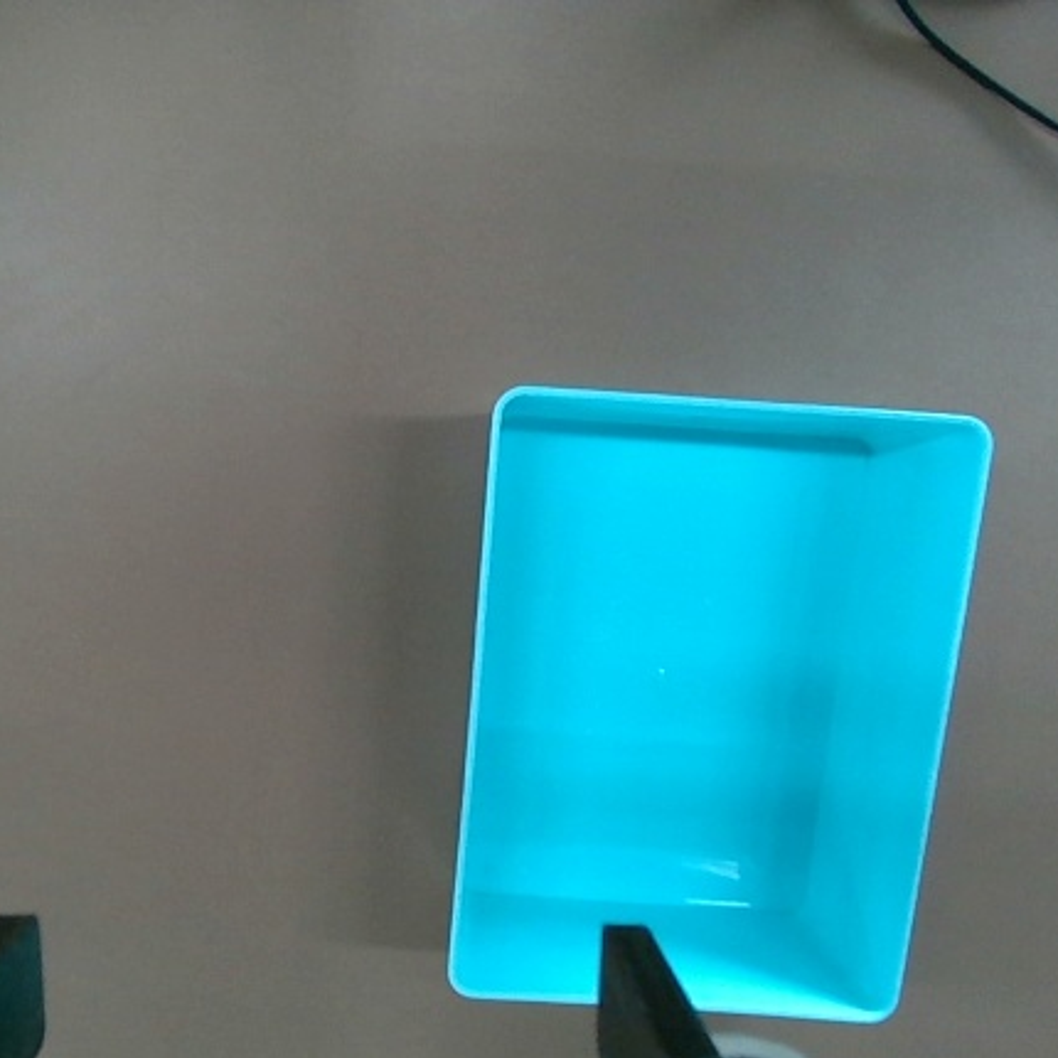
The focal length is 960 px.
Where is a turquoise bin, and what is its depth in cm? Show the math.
Position in the image: (722, 584)
Endpoints: (473, 686), (944, 725)
Span in the image = √((944 - 473)² + (725 - 686)²) = 473 px
True span ≈ 25.2 cm
Distance = focal length × true span / span in the image = 960 × 25.2 / 473 = 51.1 cm
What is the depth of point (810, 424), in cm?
50.7
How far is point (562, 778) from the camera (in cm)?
59.1
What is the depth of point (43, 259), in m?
0.541
